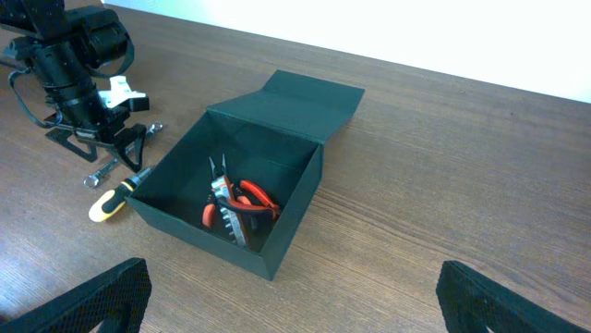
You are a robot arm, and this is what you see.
Operator: How far from the tips of my gripper is the yellow-handled screwdriver? A rough figure will do.
Robot: Close to 0.44 meters.
